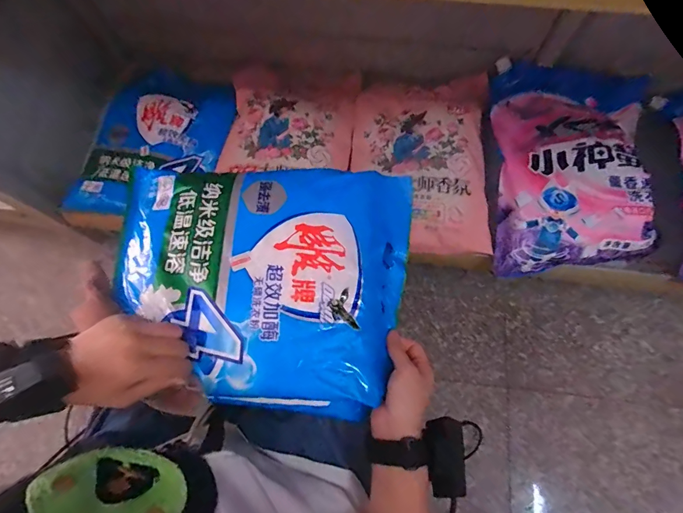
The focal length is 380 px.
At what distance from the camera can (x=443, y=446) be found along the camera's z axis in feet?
1.21

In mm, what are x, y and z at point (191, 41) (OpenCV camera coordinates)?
(-301, -431, 756)

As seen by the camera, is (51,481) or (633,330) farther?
(633,330)

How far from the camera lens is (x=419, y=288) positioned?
0.81 metres

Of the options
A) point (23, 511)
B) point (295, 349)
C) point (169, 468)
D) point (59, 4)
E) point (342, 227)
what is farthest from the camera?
point (59, 4)

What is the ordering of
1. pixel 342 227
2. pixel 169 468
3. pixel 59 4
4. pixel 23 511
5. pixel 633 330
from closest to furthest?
pixel 23 511
pixel 169 468
pixel 342 227
pixel 59 4
pixel 633 330

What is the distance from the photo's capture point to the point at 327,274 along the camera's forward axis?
39.6 cm

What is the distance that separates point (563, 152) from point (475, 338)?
1.270 ft

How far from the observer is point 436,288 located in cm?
81.0

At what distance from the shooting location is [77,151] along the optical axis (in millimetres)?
784

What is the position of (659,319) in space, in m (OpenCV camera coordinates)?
(0.655, 0.130, 0.776)

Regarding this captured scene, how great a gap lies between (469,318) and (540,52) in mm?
525

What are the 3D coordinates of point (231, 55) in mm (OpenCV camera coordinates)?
(-230, -421, 787)

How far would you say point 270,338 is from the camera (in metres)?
0.37

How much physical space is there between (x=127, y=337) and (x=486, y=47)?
2.462 ft

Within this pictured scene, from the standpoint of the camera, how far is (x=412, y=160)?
2.276 feet

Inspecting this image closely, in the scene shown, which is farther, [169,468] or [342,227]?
[342,227]

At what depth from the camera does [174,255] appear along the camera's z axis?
39.9cm

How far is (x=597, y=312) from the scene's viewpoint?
2.581 ft

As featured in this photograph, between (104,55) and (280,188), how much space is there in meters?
0.56

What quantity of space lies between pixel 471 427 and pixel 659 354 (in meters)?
0.41

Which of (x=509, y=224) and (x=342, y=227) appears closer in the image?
(x=342, y=227)

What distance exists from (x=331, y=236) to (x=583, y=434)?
66.7 cm
